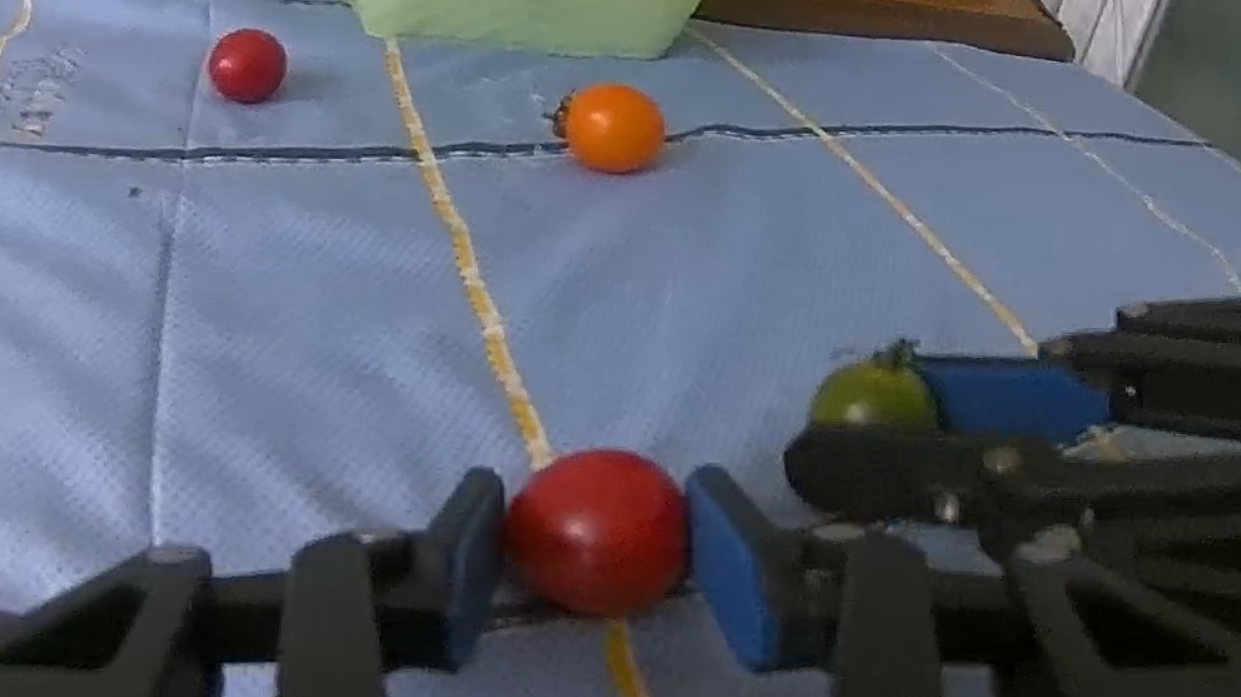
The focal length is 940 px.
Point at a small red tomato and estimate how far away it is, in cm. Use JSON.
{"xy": [247, 63], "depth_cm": 27.3}
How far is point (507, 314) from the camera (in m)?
0.215
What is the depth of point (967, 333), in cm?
24.9
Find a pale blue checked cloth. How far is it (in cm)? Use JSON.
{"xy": [21, 354], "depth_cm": 16.9}
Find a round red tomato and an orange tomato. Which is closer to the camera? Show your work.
Round red tomato: pixel (595, 529), depth: about 14.0 cm
Orange tomato: pixel (614, 125), depth: about 27.5 cm
Depths: 14.0 < 27.5
Closer to the camera: round red tomato
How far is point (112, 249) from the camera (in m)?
0.203
